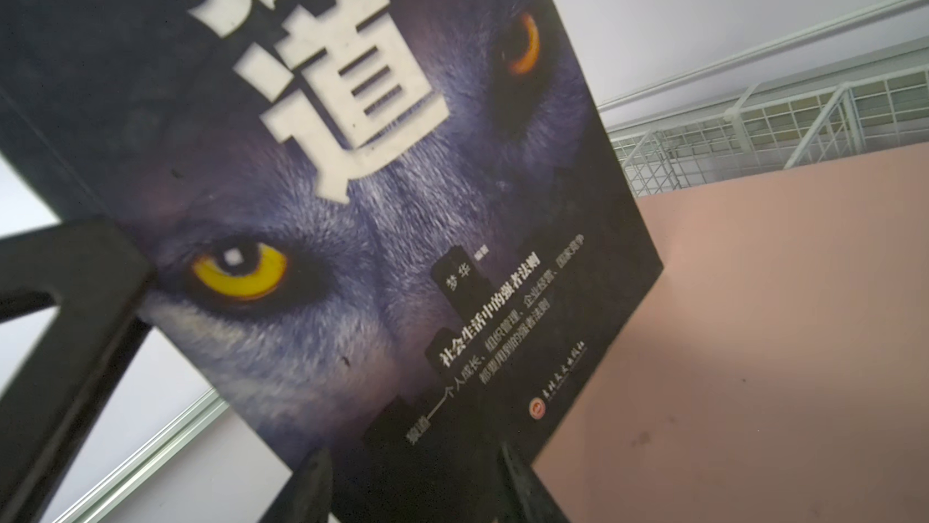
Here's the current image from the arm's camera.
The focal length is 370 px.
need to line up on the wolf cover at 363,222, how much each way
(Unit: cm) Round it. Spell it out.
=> left: one centimetre; up: five centimetres
